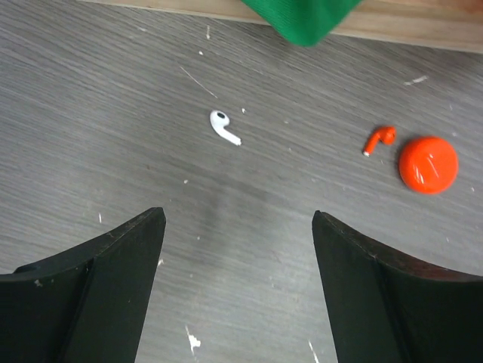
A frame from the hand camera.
If the gripper were to line up with the tiny white earbud, would it shift left or right?
(A) left
(B) right
Answer: (A)
Is the gripper going to be short of the tiny white earbud even after moving 6 in in the direction it points?
(A) No
(B) Yes
Answer: (A)
